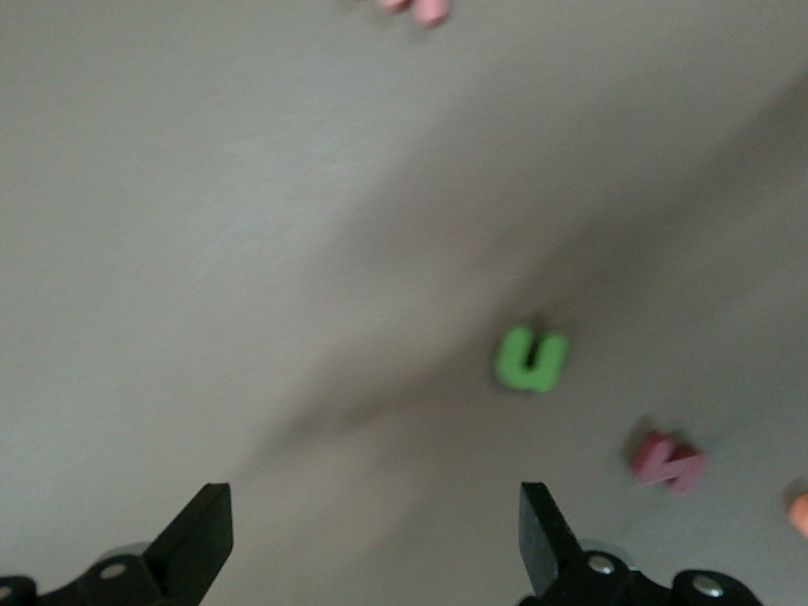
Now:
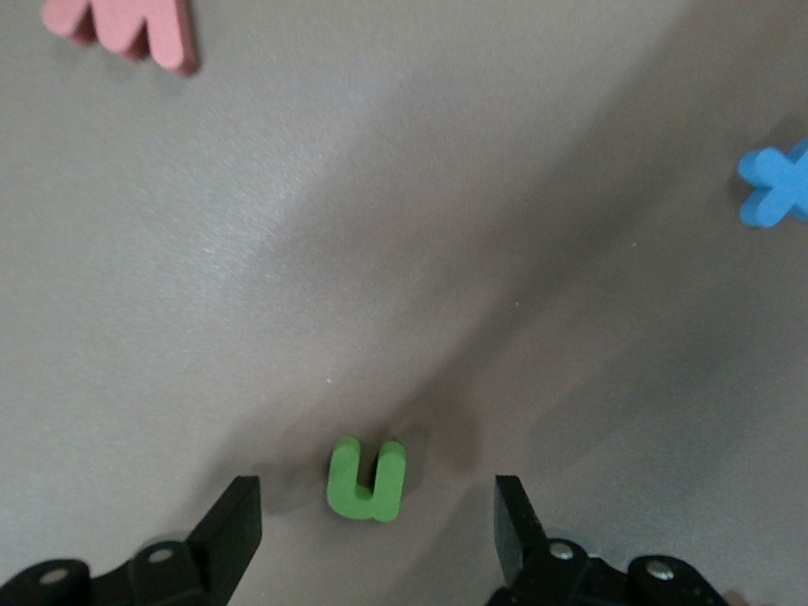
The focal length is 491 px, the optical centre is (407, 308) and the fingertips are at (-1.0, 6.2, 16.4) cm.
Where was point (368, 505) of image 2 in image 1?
[528, 377]
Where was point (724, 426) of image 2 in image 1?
out of view
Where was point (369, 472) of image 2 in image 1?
[530, 353]
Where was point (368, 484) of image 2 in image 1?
[528, 362]
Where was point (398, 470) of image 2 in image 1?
[556, 352]
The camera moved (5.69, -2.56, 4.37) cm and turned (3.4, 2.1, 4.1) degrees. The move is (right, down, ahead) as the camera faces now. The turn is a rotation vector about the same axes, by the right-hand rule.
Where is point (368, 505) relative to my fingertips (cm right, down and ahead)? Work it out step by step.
In image 1: (528, 377)
Lens distortion: small
Without the rotation = (528, 377) rotated by (-3.4, -2.1, -4.1) degrees = (516, 398)
Parallax in x = 516 − 368 = 148 px
Pixels from centre = 516 − 407 = 109 px
Depth = (focal length × move right − pixels from centre × move ahead) ÷ parallax = (491 × 5.69 − 109 × 4.37) ÷ 148 = (2793.79 − 476.33) ÷ 148 = 2317.46 ÷ 148 = 15.7 cm
Right of the camera = (x − centre x) × depth ÷ focal length = (368 − 407) × 15.7 ÷ 491 = -1.2 cm
Down from the camera = (y − centre y) × depth ÷ focal length = (505 − 308) × 15.7 ÷ 491 = 6.3 cm
Offset = (right, down, depth) − fingertips = (-1.2, 6.3, 15.7) − (-1.0, 6.2, 16.4) = (-0.2, 0.1, -0.7) cm
Between the fingers? yes
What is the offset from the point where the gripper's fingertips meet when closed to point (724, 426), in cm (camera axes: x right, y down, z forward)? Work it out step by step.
In image 1: out of view, so can't triangulate
Depth ≈ 16.0 cm
Right of the camera = (x − centre x) × depth ÷ focal length = (724 − 407) × 16.0 ÷ 491 = 10.3 cm
Down from the camera = (y − centre y) × depth ÷ focal length = (426 − 308) × 16.0 ÷ 491 = 3.8 cm
Offset = (right, down, depth) − fingertips = (10.3, 3.8, 16.0) − (-1.0, 6.2, 16.4) = (11.3, -2.4, -0.4) cm
Between the fingers? no
